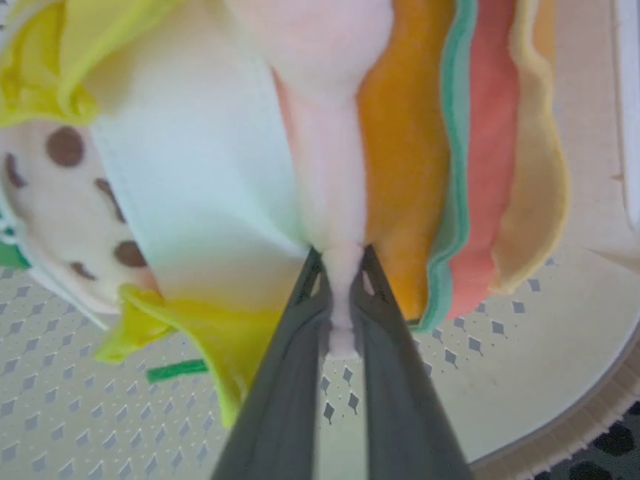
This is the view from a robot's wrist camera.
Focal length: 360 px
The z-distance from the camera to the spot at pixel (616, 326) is 120 millimeters.
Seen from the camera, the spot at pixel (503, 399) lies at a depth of 150 millimeters.
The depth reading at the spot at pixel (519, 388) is 147 millimeters.
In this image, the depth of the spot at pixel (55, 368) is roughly 205 millimeters.
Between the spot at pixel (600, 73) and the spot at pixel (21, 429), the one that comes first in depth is the spot at pixel (600, 73).
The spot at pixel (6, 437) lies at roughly 174 millimeters from the camera.
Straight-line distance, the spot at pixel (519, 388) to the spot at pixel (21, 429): 231 millimeters.
